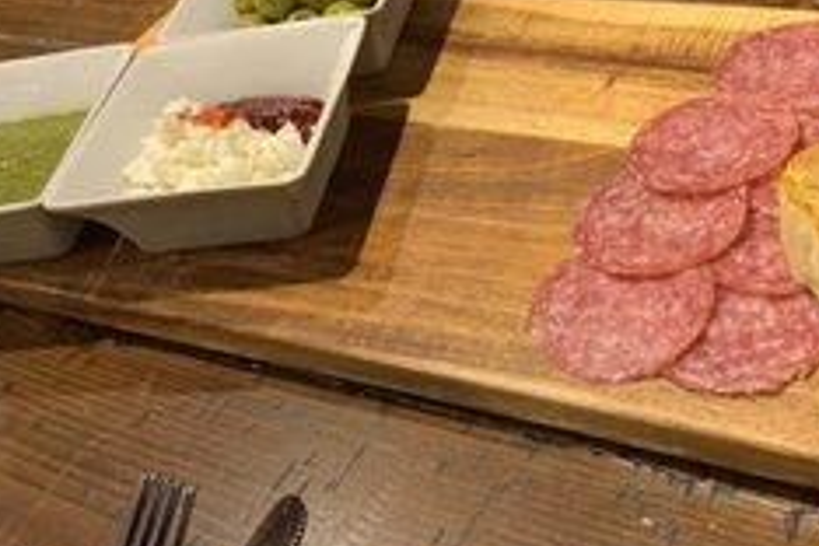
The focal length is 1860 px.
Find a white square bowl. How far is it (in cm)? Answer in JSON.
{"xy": [211, 82], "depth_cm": 68.0}
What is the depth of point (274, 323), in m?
0.60
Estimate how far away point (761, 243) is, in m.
0.57
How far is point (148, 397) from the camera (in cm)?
61.2
